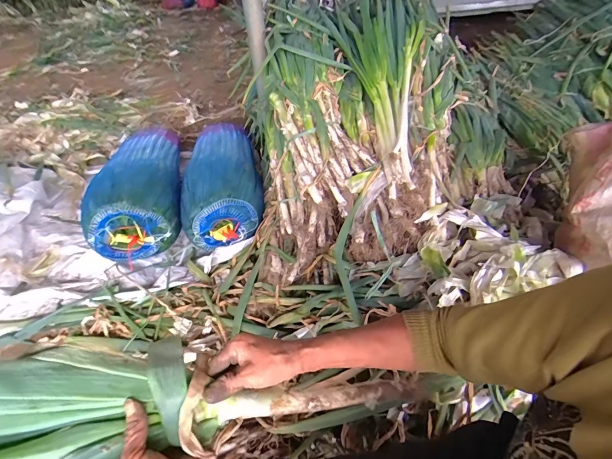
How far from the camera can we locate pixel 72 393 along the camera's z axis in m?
0.321

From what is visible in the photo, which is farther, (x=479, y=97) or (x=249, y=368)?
(x=479, y=97)

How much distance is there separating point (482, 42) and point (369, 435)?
161.3 centimetres

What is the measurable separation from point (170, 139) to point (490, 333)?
54.71 inches

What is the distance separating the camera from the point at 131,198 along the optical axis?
0.940 meters

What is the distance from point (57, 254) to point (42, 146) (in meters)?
0.725

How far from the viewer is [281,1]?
113.9cm

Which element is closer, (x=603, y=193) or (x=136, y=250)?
(x=603, y=193)

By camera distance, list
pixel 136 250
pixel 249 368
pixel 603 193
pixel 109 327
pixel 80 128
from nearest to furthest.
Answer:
pixel 249 368 < pixel 603 193 < pixel 109 327 < pixel 136 250 < pixel 80 128

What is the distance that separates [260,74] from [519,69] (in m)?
1.068

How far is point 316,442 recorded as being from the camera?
2.274ft

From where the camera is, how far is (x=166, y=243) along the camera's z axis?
104.3cm

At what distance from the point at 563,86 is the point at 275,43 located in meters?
1.134

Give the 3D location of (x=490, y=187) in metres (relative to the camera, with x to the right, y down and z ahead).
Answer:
(0.539, -0.122, 0.930)

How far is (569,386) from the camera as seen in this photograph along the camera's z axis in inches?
9.40

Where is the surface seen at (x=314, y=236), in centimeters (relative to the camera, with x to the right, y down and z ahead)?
(2.8, 2.2, 97.9)

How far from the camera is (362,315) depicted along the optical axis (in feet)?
2.741

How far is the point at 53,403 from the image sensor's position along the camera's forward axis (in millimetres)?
312

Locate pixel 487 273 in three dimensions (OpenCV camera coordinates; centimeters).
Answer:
(43.8, 10.6, 76.6)

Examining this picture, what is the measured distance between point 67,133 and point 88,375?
5.492ft

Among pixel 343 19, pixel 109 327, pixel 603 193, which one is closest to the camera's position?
pixel 603 193

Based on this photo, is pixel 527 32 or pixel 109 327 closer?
pixel 109 327

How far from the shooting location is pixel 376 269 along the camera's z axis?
0.904 metres
